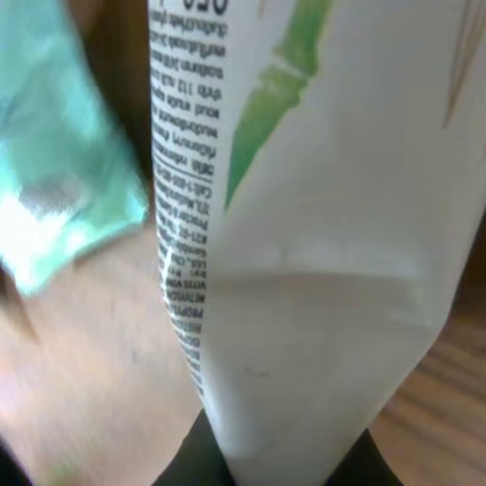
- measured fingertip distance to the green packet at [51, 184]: 9 centimetres
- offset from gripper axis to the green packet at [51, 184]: 6 centimetres to the left and 3 centimetres up
